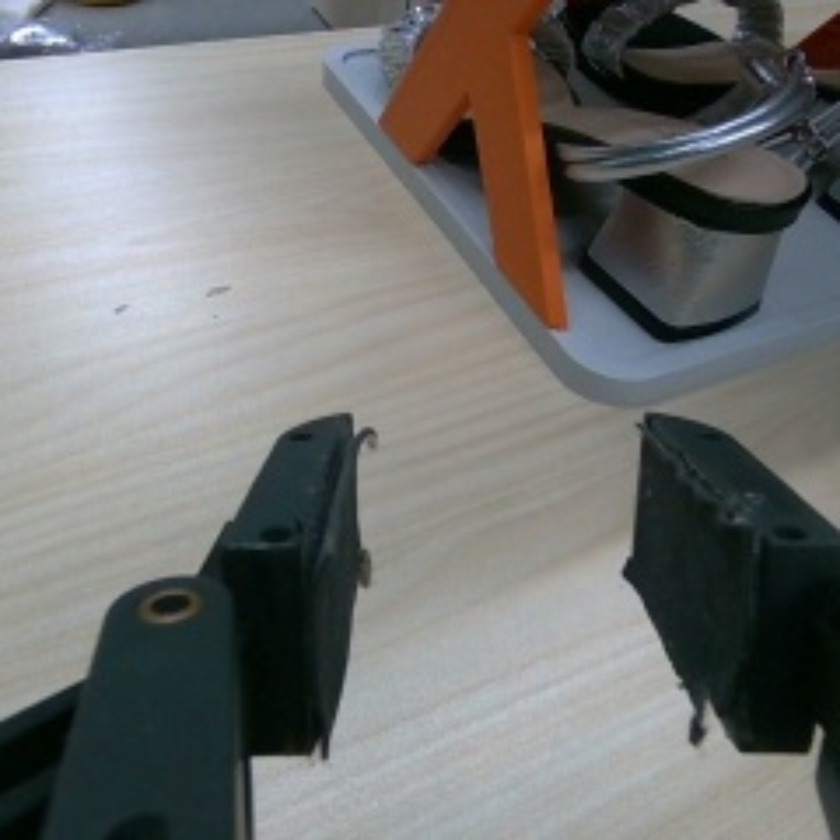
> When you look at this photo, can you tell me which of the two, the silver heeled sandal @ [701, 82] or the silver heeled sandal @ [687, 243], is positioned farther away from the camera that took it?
The silver heeled sandal @ [701, 82].
